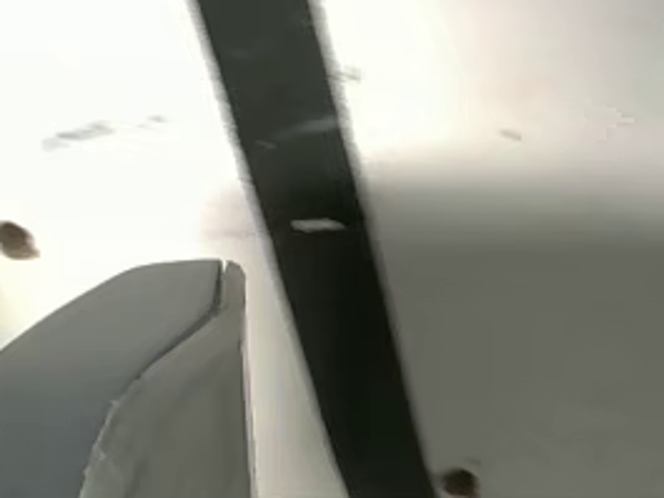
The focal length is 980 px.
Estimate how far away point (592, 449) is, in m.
0.189
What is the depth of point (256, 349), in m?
0.197
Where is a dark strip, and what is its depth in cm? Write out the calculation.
Position in the image: (281, 133)
Endpoints: (236, 143), (339, 111)
Size in the image = sqrt((339 - 236)^2 + (143 - 111)^2) = 108 px
Real size: about 1.9 cm
Depth = focal length * real size / size in the image = 980 * 1.9 / 108 = 17.2 cm
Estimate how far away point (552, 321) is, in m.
0.174
